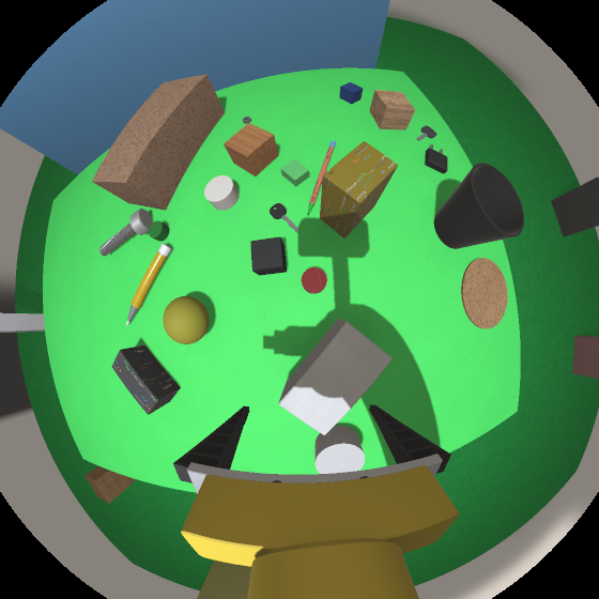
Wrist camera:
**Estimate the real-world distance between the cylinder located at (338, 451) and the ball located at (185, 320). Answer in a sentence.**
Measured in 3D, the distance from the cylinder located at (338, 451) to the ball located at (185, 320) is 22.1 cm.

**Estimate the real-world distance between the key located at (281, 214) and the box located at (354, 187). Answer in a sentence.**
Measured in 3D, the distance from the key located at (281, 214) to the box located at (354, 187) is 11.9 cm.

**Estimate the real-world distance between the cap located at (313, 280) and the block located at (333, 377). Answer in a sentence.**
Measured in 3D, the distance from the cap located at (313, 280) to the block located at (333, 377) is 10.9 cm.

